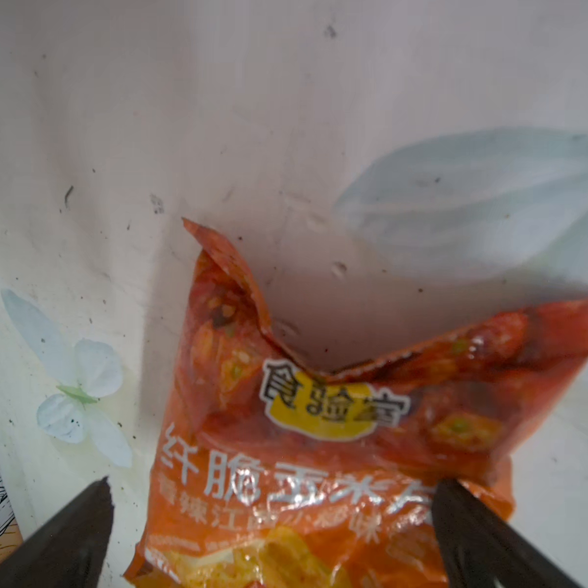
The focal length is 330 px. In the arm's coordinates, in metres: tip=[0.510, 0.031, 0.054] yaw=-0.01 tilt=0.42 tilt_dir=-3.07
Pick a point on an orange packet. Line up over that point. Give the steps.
Orange packet: pixel (303, 460)
Where the gripper would land: (270, 497)
Gap right in the image ≈ 0.007 m
Gap up in the image ≈ 0.012 m
Image right, in the arm's axes = (cos(yaw), sin(yaw)) = (cos(-0.01), sin(-0.01)) = (1.000, -0.010)
Image up, in the arm's axes = (-sin(yaw), cos(yaw)) = (0.010, 1.000)
Move = gap right * image right + gap up * image up = 0.007 * (1.000, -0.010) + 0.012 * (0.010, 1.000) = (0.007, 0.012) m
Target = tip + move = (0.510, 0.031) + (0.007, 0.012) = (0.517, 0.043) m
Distance to move = sqrt(0.007^2 + 0.012^2) = 0.014 m
Lined up to begin with (within 0.02 m)? 0.014 < 0.02, so yes
